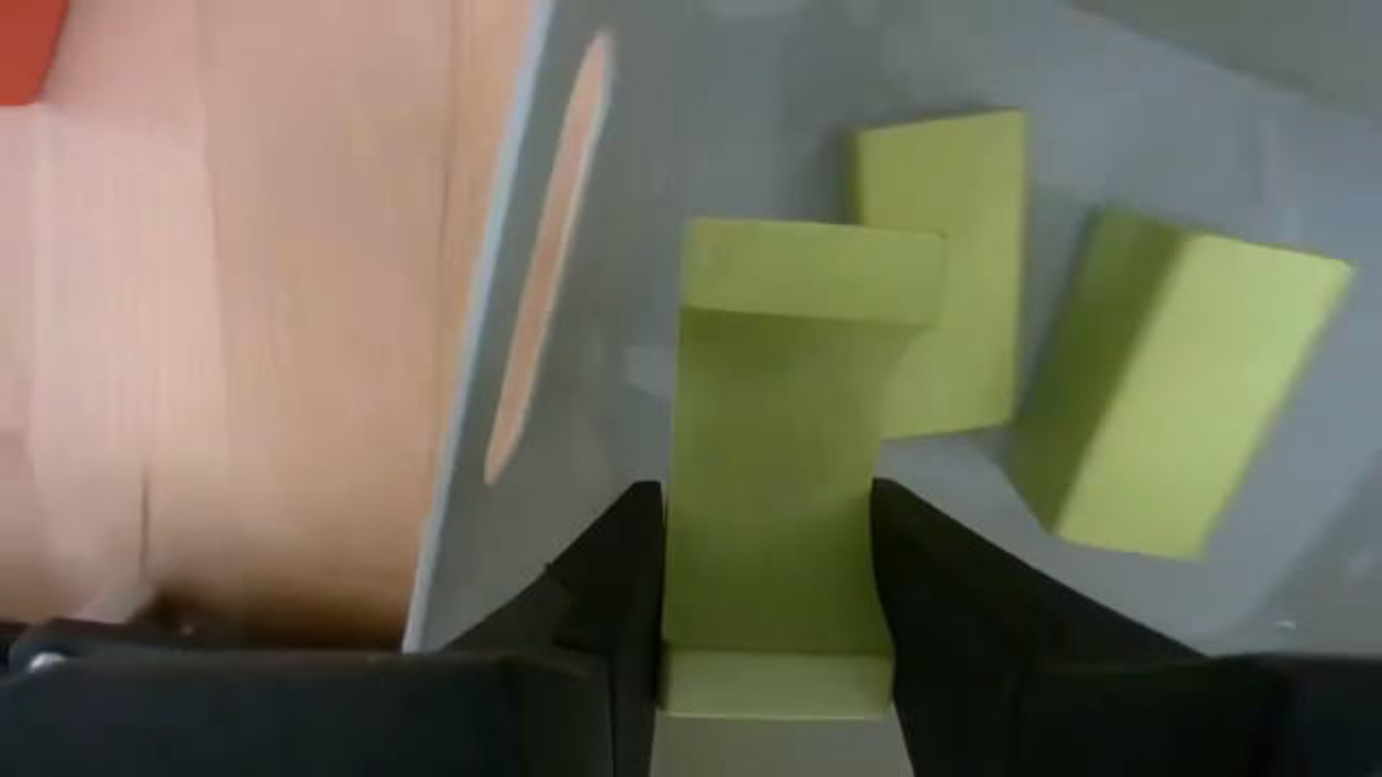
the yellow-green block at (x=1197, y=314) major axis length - 64 mm
